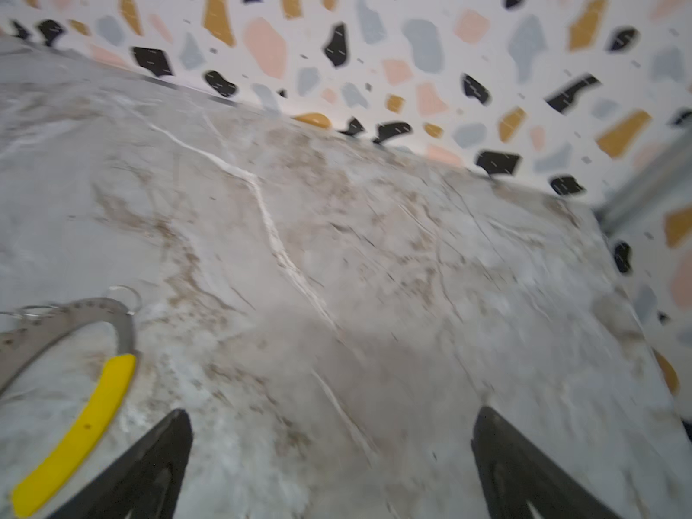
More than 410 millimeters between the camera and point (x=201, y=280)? No.
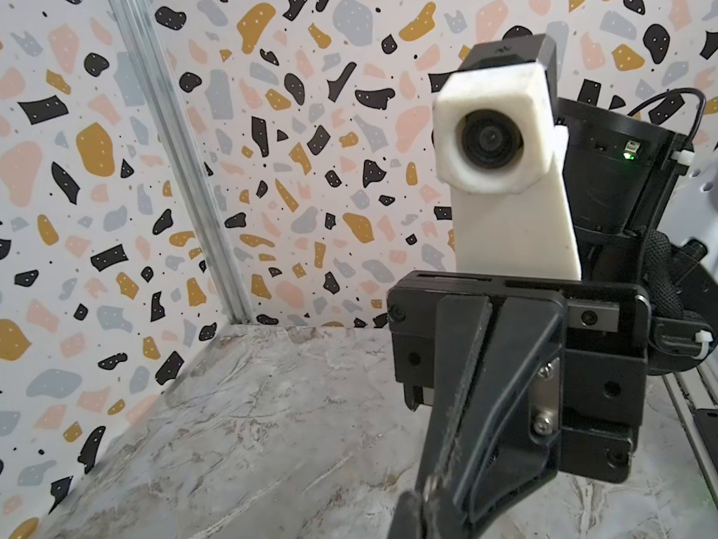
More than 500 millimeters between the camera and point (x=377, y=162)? Yes.
